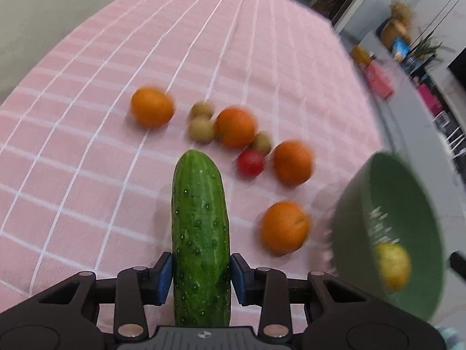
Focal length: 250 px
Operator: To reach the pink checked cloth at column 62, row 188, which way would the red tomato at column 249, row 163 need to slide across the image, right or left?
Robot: left
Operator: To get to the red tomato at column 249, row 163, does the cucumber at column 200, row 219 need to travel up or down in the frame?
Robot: up
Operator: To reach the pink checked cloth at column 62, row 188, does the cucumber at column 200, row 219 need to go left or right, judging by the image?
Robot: left
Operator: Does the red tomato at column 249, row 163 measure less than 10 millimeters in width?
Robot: No
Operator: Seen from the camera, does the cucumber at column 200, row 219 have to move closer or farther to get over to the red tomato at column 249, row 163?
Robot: farther
